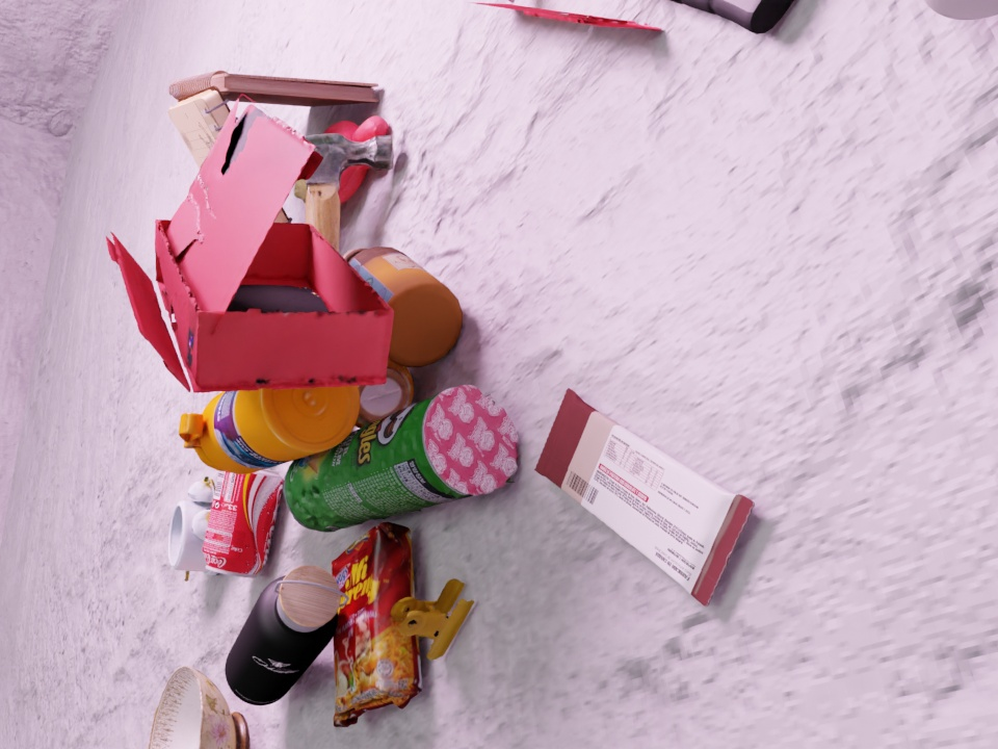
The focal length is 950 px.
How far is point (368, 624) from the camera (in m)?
0.674
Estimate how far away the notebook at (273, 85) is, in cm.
100.9
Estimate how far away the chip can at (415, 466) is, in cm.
69.0
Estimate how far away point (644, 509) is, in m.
0.504
